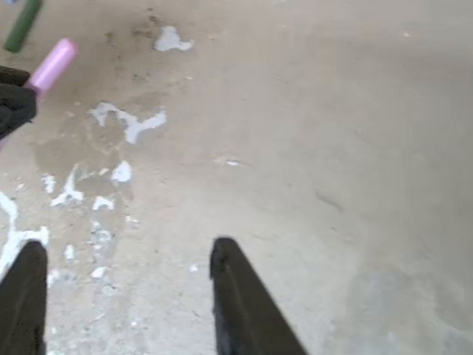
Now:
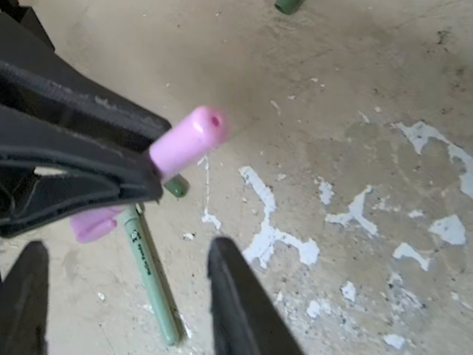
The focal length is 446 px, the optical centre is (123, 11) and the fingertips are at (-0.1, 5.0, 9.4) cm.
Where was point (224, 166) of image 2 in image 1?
out of view
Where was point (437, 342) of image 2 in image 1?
[122, 257]
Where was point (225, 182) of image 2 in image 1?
out of view
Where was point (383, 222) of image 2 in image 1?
[86, 188]
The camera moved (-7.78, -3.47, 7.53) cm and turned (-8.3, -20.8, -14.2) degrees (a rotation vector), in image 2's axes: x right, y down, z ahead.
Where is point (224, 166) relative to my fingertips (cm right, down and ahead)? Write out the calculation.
In image 1: out of view, so can't triangulate
Estimated depth ≈ 32.6 cm
Right of the camera ≈ 7.4 cm
Down from the camera ≈ 10.6 cm
Offset = (right, down, depth) - fingertips = (7.4, 10.6, 32.6) - (-0.1, 5.0, 9.4) = (7.5, 5.6, 23.2) cm
Is that point where the fingertips would close? no
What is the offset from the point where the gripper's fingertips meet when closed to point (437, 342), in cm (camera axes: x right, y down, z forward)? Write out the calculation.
In image 1: (122, 257)
Lens distortion: small
Without the rotation = (122, 257) rotated by (8.3, 20.8, 14.2) degrees = (231, 199)
Shift in x = 231 - 437 = -206 px
Pixels from centre = 231 - 123 = 108 px
Depth = (focal length · move right - pixels from centre · move ahead) / shift = (446 · (-7.78) - 108 · 7.53) / (-206) = (-3469.88 - 813.24) / (-206) = -4283.12 / (-206) = 20.8 cm
Right of the camera ≈ 14.7 cm
Down from the camera ≈ 14.5 cm
Offset = (right, down, depth) - fingertips = (14.7, 14.5, 20.8) - (-0.1, 5.0, 9.4) = (14.8, 9.5, 11.4) cm
Is that point where the fingertips would close? no
